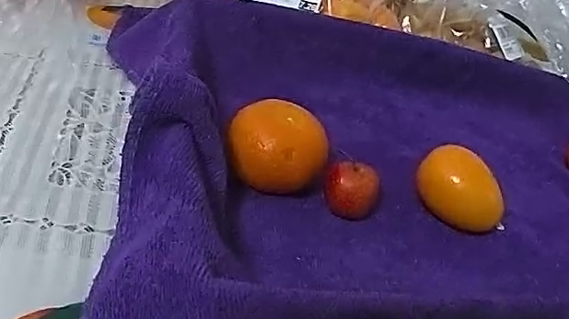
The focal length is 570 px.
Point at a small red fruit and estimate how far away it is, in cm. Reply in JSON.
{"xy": [351, 186], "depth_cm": 22.2}
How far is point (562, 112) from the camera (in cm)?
35.0
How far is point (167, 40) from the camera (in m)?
0.255
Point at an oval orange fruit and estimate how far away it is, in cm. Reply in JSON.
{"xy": [274, 140], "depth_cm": 21.6}
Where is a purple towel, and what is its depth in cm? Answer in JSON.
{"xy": [259, 314], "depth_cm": 14.2}
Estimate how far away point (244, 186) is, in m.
0.227
